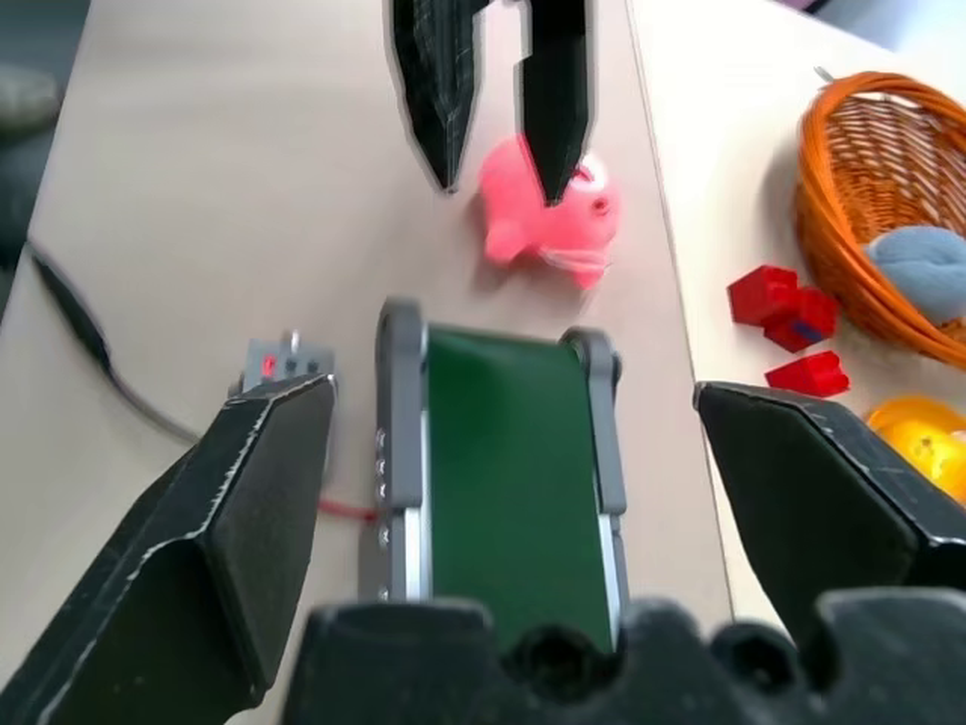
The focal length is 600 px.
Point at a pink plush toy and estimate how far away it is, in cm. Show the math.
Pixel: (571, 233)
Edge pixels: (481, 193), (616, 229)
Size in pixels = √((616 - 481)² + (229 - 193)²) = 140 px
Actual size ≈ 8.5 cm
Depth = focal length × actual size / size in pixels = 600 × 8.5 / 140 = 36.4 cm
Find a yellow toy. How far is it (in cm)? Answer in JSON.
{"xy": [924, 429], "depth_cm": 38.1}
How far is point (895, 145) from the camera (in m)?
0.548
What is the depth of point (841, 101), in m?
0.510
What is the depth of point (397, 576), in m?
0.222
